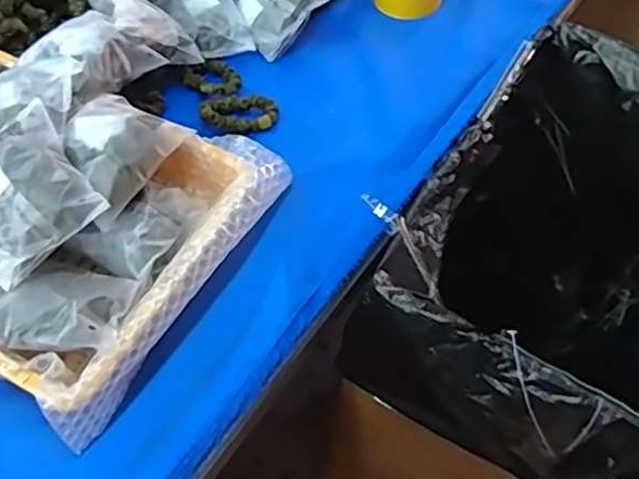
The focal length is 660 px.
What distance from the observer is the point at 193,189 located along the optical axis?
61.0cm

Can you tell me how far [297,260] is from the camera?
575mm

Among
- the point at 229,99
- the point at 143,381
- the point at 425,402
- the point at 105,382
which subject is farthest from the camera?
the point at 229,99

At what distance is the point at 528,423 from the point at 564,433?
28mm

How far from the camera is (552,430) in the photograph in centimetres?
54.2

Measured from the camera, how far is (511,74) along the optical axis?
2.316 ft

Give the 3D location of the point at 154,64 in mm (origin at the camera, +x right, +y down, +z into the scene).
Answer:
(-162, -171, 635)

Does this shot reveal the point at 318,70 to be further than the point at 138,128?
Yes

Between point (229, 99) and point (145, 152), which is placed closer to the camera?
point (145, 152)

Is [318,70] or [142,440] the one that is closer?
[142,440]

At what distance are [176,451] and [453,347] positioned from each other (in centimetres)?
23.4

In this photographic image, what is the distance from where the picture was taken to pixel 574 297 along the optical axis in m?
0.979

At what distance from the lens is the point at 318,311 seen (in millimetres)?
553

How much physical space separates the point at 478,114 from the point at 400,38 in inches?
6.42

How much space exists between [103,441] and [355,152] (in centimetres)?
35.7

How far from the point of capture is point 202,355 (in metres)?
0.522

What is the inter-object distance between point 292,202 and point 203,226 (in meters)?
0.107

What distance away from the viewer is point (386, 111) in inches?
27.46

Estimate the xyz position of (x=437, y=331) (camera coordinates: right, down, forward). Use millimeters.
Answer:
(94, 75, 537)

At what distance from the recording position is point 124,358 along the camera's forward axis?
47.1 centimetres

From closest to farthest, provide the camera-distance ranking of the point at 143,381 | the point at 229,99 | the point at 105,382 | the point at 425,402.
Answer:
the point at 105,382 < the point at 143,381 < the point at 425,402 < the point at 229,99

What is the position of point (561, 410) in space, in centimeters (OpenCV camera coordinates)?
(18.6, 13.3, 52.2)

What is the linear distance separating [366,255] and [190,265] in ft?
0.524
